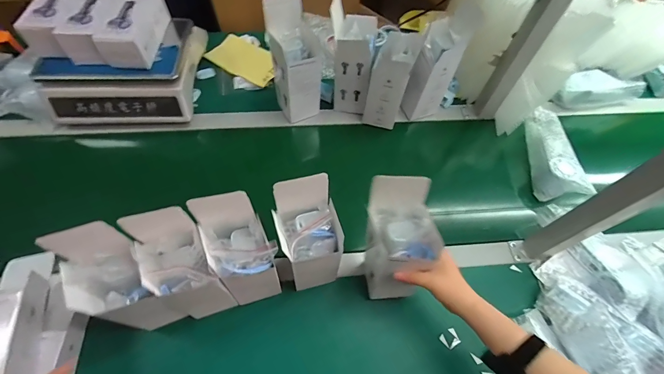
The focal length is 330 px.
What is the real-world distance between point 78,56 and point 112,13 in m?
0.106

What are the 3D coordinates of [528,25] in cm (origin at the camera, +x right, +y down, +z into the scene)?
(35.7, -29.4, 60.2)

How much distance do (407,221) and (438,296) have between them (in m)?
0.112

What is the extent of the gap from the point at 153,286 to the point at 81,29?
1.666 feet

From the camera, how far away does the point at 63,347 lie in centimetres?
46.9

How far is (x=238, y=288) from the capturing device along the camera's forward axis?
0.536 m

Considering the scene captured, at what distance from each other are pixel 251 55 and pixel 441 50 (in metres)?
0.631

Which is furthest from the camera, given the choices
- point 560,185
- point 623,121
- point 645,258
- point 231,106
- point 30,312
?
point 623,121

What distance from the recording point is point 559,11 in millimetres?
550

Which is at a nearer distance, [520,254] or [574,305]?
[574,305]

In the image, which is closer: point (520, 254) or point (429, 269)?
point (429, 269)

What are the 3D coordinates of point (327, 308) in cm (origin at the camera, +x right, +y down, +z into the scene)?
(-0.7, 20.7, 56.3)

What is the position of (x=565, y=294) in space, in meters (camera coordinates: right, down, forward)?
(0.388, 0.178, 0.548)

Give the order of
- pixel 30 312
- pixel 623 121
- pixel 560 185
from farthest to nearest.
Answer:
1. pixel 623 121
2. pixel 560 185
3. pixel 30 312

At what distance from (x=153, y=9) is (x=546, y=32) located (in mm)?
753

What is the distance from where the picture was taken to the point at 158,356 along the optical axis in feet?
1.673

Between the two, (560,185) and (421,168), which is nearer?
(560,185)

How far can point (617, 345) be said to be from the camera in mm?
460

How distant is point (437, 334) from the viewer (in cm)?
55.1

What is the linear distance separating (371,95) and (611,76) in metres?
0.570

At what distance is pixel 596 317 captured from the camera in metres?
0.478

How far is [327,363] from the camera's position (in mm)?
529

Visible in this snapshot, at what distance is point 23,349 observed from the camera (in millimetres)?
422
